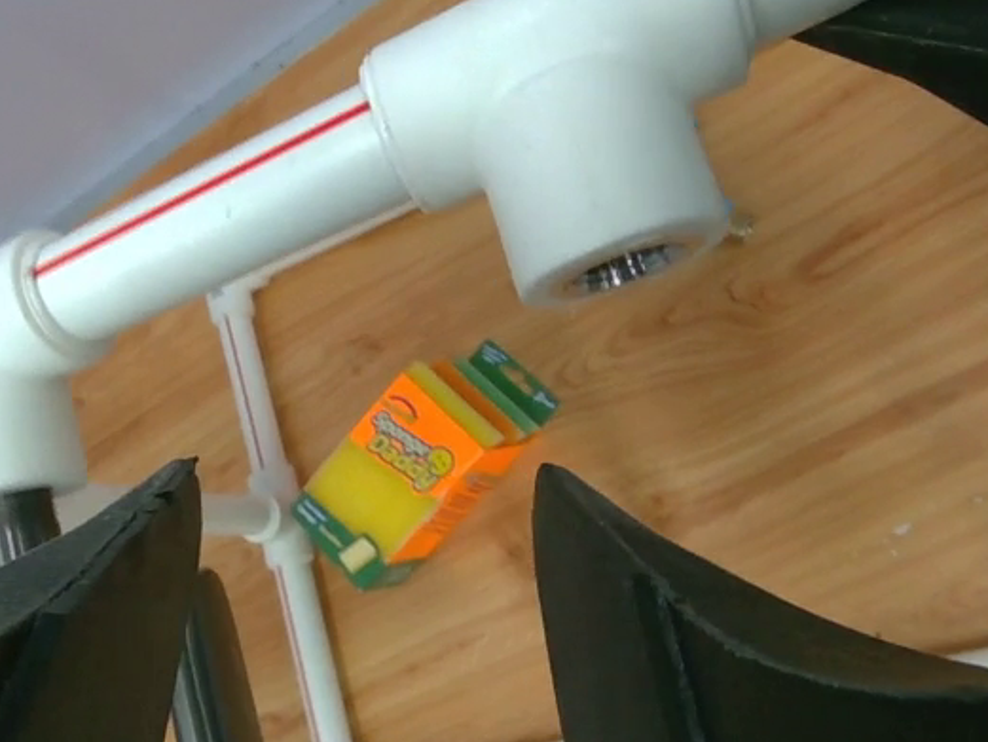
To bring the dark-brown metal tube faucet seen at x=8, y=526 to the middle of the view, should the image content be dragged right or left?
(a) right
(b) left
(a)
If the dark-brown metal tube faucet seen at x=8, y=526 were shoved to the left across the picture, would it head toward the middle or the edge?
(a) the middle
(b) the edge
(b)
